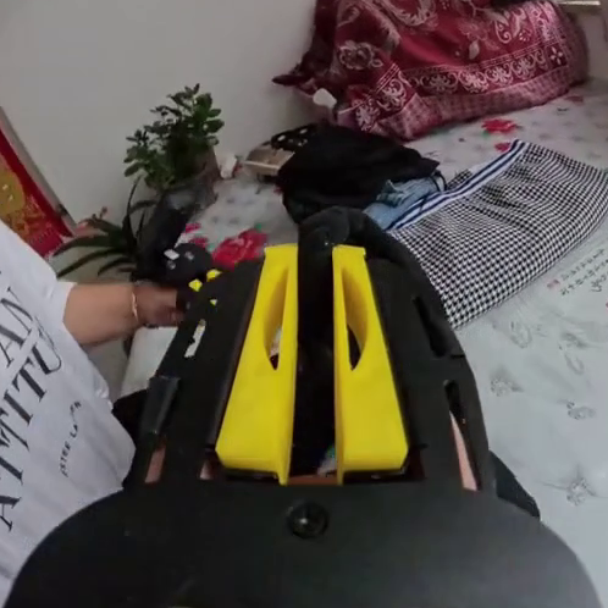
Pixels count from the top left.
- Compute the depth of the surface at (496, 56) in camera coordinates. Measure in mm. Roughly is fine. Use a full sentence.
- The camera is separated from the surface at (496, 56) by 993 mm.
- Farther one, the surface at (521, 62) or the surface at (314, 44)? Use a full sentence.
- In this photo, of the surface at (521, 62) and the surface at (314, 44), the more distant one is the surface at (314, 44).
- Please compute the straight-line distance between the surface at (521, 62) and the surface at (418, 130). Measure in mm. Roughly is fine. Use a full sentence.
- The distance from the surface at (521, 62) to the surface at (418, 130) is 576 mm.
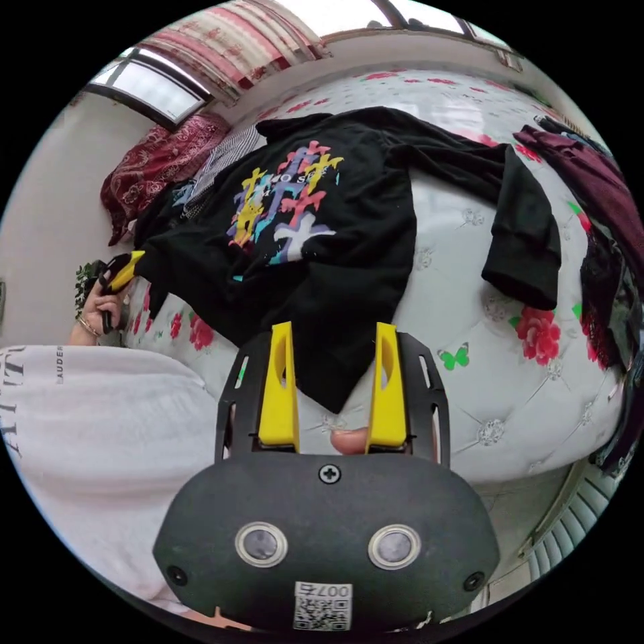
- Compute the depth of the surface at (232, 326) in camera coordinates. Measure in mm. Roughly is fine. Use a full sentence.
- The camera is separated from the surface at (232, 326) by 316 mm.
- Farther one, the surface at (253, 219) or the surface at (255, 404)? Use a full sentence.
- In this photo, of the surface at (253, 219) and the surface at (255, 404), the more distant one is the surface at (253, 219).
- Please compute the straight-line distance between the surface at (255, 404) and the surface at (186, 190). Measure in mm. Roughly is fine. Use a full sentence.
- The distance from the surface at (255, 404) to the surface at (186, 190) is 1045 mm.
